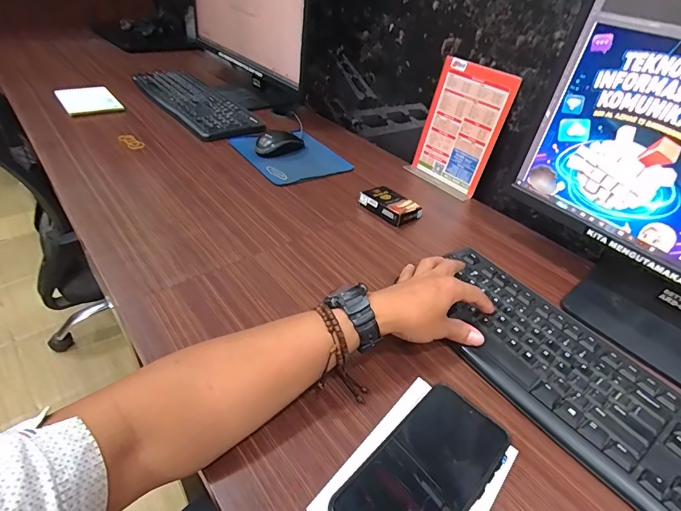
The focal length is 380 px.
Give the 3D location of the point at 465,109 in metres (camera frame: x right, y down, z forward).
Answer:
(0.226, -0.263, 0.696)

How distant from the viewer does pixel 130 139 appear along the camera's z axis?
76.1cm

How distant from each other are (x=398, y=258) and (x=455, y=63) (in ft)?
1.28

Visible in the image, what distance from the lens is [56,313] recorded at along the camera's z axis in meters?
1.34

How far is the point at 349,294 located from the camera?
357mm

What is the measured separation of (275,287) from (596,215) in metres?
0.42

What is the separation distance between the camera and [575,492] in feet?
1.07

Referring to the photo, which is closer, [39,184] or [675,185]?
[675,185]

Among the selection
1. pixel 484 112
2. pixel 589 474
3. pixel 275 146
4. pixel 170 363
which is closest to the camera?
pixel 170 363

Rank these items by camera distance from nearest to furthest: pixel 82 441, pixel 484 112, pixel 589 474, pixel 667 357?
pixel 82 441 < pixel 589 474 < pixel 667 357 < pixel 484 112

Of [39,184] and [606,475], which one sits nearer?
[606,475]

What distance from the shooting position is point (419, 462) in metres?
0.32

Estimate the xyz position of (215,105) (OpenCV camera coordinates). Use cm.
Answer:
(-30.0, -36.1, 92.7)

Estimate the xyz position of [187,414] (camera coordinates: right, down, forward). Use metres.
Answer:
(-0.115, 0.119, 0.288)

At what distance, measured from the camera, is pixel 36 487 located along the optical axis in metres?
0.22

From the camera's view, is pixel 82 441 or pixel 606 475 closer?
pixel 82 441

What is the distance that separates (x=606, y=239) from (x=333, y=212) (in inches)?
15.28

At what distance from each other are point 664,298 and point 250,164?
2.225 feet

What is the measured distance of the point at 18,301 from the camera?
4.568 feet

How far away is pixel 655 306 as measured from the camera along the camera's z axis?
20.09 inches

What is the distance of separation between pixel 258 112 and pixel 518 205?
0.66 m

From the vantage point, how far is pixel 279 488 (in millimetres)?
307

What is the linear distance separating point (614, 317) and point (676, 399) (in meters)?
0.12
